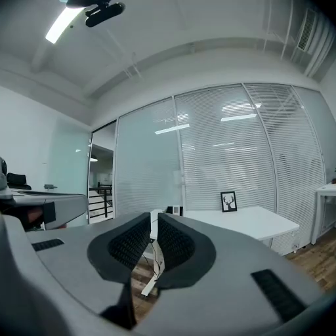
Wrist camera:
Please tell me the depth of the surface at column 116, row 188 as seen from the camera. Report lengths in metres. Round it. It's roughly 1.49 m from the lens.
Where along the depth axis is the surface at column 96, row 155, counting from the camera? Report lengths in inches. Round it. 82 in or so.
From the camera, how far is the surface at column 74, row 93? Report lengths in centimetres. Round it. Close to 152 cm.
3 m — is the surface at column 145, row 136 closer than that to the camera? Yes
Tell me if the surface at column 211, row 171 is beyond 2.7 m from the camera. No
